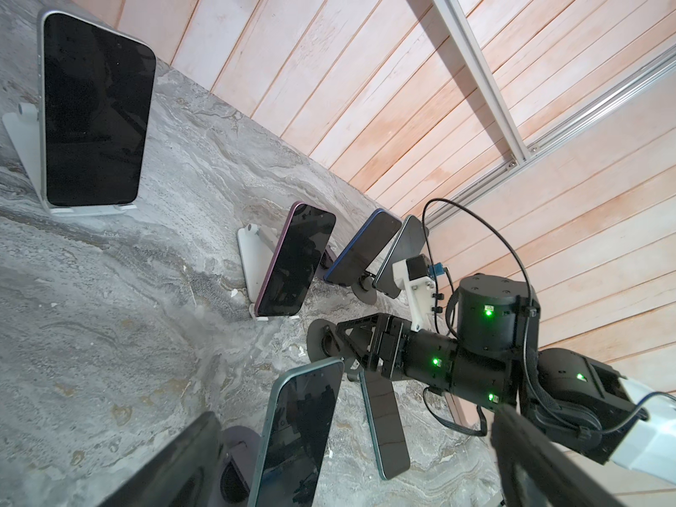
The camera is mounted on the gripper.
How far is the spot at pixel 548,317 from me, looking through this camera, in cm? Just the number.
67.9
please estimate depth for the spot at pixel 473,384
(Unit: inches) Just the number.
10.8
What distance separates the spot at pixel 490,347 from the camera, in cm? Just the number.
25.5
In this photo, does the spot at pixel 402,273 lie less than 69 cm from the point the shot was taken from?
Yes.
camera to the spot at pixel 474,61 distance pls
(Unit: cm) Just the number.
53.2
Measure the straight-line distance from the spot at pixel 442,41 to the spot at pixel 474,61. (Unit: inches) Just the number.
2.9
